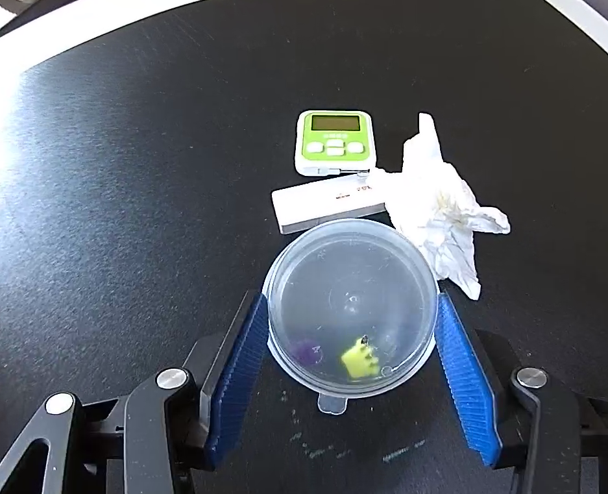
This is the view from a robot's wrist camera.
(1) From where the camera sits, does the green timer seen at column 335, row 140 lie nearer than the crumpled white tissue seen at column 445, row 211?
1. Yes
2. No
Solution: 2
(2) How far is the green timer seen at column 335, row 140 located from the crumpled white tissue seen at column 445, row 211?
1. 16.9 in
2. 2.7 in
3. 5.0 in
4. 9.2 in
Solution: 2
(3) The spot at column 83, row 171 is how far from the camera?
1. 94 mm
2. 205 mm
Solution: 2
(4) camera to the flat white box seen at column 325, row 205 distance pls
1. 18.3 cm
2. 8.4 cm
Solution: 1
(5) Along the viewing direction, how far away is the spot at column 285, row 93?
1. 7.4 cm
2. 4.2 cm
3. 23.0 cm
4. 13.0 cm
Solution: 3
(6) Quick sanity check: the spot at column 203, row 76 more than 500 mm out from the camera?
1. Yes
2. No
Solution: 2
